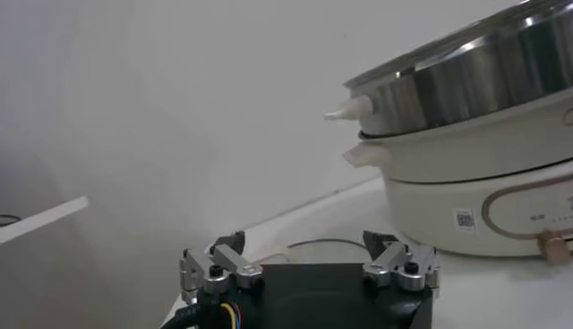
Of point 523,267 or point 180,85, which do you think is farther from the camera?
point 180,85

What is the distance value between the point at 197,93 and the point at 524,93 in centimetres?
56.8

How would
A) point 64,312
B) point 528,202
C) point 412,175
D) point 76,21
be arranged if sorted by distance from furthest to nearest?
point 64,312, point 76,21, point 412,175, point 528,202

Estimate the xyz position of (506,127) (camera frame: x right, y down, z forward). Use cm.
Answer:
(18.2, -3.5, 24.3)

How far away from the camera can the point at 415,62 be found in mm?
264

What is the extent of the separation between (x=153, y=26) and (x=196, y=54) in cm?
10.2

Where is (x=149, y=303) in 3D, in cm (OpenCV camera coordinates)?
(-33.8, 32.9, 72.0)

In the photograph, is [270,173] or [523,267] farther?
[270,173]

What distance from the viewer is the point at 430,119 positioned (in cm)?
27.1

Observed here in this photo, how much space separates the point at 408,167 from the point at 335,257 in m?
0.170

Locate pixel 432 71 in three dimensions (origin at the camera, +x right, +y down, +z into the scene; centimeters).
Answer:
(12.7, -8.5, 25.5)

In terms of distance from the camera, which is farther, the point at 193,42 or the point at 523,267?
the point at 193,42

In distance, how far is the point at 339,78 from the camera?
65.1cm

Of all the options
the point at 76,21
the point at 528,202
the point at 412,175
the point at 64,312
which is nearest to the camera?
the point at 528,202

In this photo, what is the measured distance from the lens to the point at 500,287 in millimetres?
258

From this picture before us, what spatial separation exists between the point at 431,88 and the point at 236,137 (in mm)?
467

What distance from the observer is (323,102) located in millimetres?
658

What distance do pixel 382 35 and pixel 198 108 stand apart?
17.02 inches

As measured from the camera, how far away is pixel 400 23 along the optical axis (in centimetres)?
63.7

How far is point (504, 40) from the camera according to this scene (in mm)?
227

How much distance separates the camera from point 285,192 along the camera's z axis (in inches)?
27.22

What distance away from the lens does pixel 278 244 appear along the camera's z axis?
53.4 centimetres

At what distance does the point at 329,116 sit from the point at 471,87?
5.63 inches
